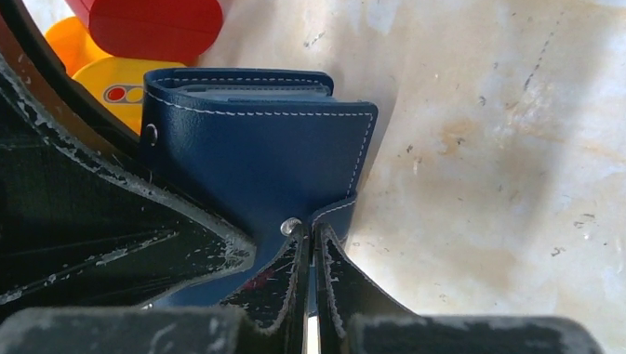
1. What is the true 3D distance from point column 422, row 126 to point column 21, row 339? [mm]
137
2. What is the true 3D distance from point column 382, row 239 to point column 242, row 167? [mm]
70
3. What is the true 3D distance from point column 452, row 170 to point column 289, row 254? [mm]
71
4. Depth of point column 382, row 239 from the viewer? [mm]
167
5. Between point column 21, row 339 and point column 422, row 126, what's closest to the camera?
point column 21, row 339
6. Tell me whether point column 452, row 170 is closer to the camera than point column 352, row 222.
Yes.
